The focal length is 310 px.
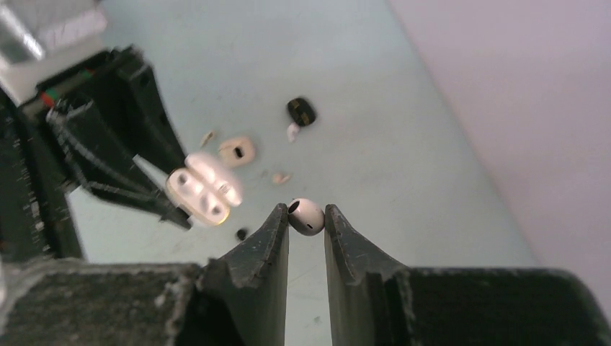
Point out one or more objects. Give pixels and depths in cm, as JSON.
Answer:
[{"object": "pale case", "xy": [238, 151], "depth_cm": 48.9}, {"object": "white bud", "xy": [308, 215], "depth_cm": 14.4}, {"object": "black case", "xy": [302, 112], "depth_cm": 53.7}]

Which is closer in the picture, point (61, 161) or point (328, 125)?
point (61, 161)

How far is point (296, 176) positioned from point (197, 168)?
295mm

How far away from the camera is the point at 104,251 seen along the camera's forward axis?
1.345ft

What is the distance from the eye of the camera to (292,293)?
0.461 m

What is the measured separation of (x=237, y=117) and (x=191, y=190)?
0.314 m

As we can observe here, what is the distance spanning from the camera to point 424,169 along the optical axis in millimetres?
604

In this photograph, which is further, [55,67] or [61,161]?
[61,161]

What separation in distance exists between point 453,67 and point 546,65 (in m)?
0.174

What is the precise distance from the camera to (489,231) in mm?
601

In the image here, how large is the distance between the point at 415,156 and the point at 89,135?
1.784 feet

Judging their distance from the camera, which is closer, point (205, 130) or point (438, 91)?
point (205, 130)

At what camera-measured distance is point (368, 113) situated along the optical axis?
60.7 centimetres

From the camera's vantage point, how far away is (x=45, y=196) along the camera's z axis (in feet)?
1.349

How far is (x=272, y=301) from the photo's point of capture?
9.3cm

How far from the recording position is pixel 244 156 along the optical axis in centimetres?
48.4

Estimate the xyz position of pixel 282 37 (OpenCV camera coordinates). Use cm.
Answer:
(-5.1, -26.6, 60.6)

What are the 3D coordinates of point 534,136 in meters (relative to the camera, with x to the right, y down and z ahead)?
(0.400, -0.065, 0.542)
